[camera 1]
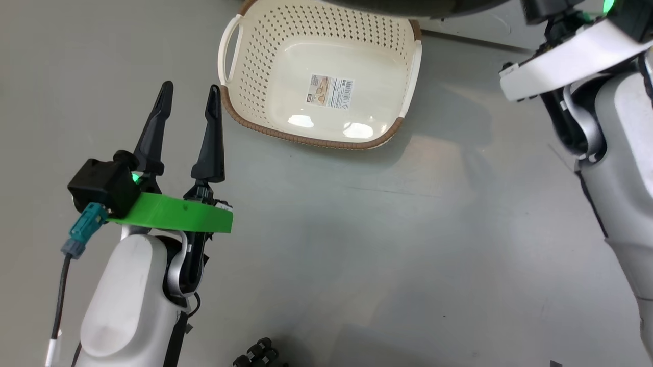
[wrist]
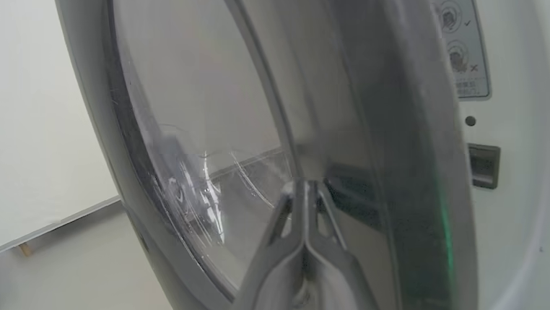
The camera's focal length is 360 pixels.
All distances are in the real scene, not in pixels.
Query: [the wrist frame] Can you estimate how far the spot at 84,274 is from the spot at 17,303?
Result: Approximately 16.4 cm.
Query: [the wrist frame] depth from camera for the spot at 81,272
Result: The depth is 97.6 cm.
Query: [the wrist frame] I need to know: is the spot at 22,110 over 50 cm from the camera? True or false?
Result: True.
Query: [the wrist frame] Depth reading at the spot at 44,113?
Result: That's 102.0 cm.
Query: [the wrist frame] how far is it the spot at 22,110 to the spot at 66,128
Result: roughly 11.4 cm
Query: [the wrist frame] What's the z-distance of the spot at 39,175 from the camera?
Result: Depth: 103.9 cm.
